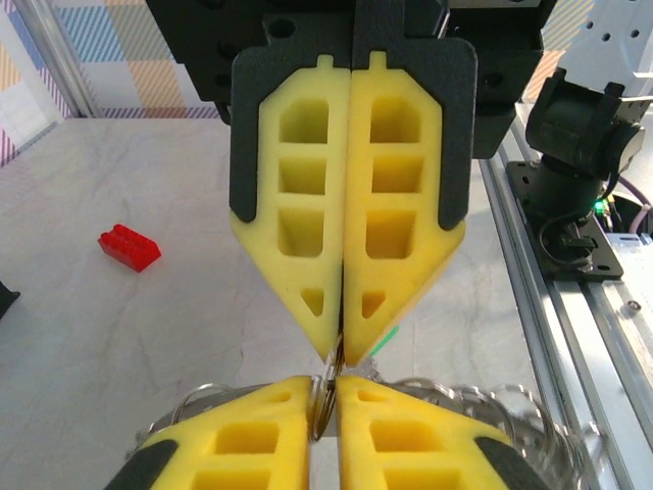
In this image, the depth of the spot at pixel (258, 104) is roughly 3.4 inches.
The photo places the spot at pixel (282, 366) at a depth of 12.9 inches.
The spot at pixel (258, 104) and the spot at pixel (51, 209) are 21.5 inches apart.
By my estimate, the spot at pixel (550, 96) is 13.9 inches from the camera.
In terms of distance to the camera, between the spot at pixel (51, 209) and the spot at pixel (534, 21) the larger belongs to the spot at pixel (51, 209).
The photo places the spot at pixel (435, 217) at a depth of 3.3 inches.
